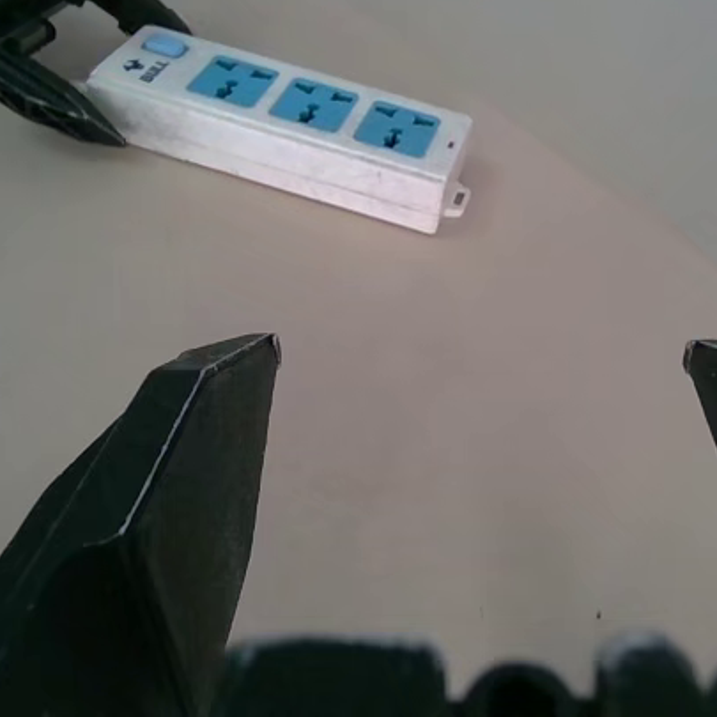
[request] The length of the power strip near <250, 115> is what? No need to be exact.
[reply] 173 millimetres
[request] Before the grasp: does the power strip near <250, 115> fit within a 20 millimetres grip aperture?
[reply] nope
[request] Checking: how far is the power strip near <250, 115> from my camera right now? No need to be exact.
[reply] 317 millimetres
